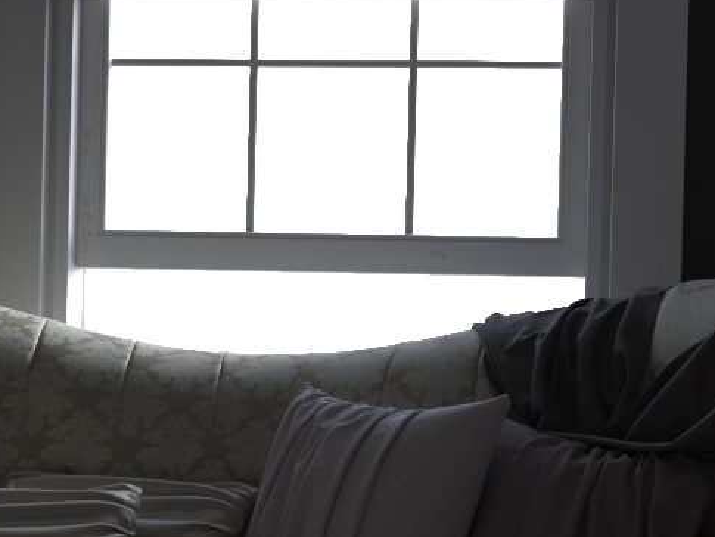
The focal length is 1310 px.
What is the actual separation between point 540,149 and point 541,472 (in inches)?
49.9

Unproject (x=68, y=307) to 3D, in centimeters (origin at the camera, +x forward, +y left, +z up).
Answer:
(355, 76, -11)

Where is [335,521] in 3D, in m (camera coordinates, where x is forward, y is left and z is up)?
(2.39, 0.04, -0.47)

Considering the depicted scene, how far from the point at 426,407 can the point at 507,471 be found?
14.6 inches

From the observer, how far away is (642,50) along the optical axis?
3.30 m

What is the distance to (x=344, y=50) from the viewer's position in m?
3.55

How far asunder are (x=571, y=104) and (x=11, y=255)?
1.52 meters

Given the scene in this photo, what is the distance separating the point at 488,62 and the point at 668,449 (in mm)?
1491

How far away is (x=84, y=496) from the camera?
8.32 ft

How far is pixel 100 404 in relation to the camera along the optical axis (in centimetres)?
290

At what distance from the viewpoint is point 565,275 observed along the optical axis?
337cm

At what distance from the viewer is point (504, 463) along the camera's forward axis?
2454 mm

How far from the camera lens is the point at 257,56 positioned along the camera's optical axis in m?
3.58

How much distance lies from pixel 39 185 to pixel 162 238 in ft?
1.12

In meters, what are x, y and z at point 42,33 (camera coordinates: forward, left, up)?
(3.58, 0.82, 0.61)

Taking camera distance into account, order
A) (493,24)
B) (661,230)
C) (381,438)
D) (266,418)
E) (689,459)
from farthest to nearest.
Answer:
(493,24)
(661,230)
(266,418)
(381,438)
(689,459)

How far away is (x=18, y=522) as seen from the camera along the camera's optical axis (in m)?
2.46

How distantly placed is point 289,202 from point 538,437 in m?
1.30

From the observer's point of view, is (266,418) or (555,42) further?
(555,42)

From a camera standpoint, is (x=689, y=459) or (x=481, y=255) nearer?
(x=689, y=459)

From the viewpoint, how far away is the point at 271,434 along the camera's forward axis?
2.82 meters

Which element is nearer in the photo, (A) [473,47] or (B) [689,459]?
(B) [689,459]

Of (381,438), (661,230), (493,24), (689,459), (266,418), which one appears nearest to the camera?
(689,459)
